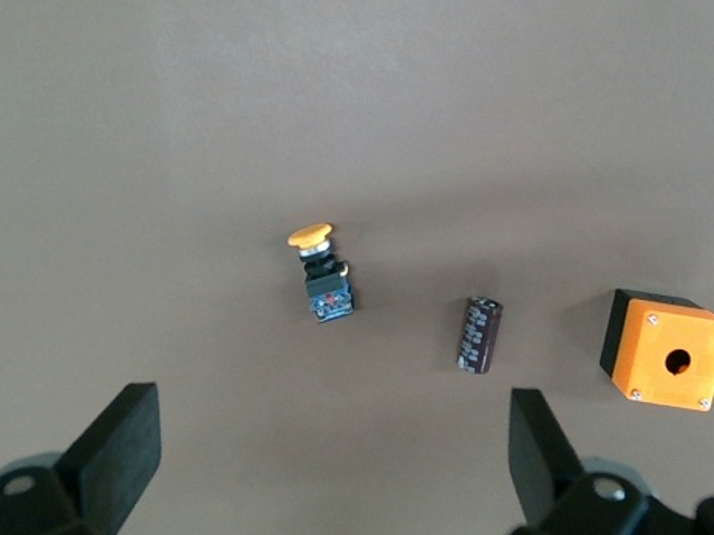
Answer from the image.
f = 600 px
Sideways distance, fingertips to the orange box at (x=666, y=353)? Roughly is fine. Right: 0.25 metres.
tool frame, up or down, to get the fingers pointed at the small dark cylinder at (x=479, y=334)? Down.
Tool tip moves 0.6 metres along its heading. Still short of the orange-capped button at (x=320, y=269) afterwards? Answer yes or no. No.
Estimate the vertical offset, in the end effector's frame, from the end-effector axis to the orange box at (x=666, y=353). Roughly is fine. Down: 0.11 metres.
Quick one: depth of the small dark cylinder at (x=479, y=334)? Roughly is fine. 0.52 metres.
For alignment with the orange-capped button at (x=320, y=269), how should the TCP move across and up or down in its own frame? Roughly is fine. Left: 0.04 metres / down: 0.05 metres.
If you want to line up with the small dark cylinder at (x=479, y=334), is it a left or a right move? Right.
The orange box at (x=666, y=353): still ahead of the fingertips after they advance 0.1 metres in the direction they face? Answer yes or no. Yes.
